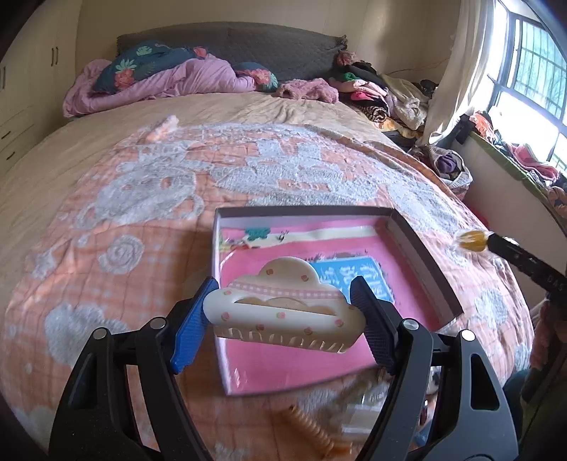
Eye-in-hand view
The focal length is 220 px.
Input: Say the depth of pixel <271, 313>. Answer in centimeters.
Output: ~9.0 cm
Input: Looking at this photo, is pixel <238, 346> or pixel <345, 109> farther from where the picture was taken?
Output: Pixel <345, 109>
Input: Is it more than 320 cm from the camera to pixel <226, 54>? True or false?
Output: False
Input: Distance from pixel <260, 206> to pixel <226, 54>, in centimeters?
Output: ~181.0 cm
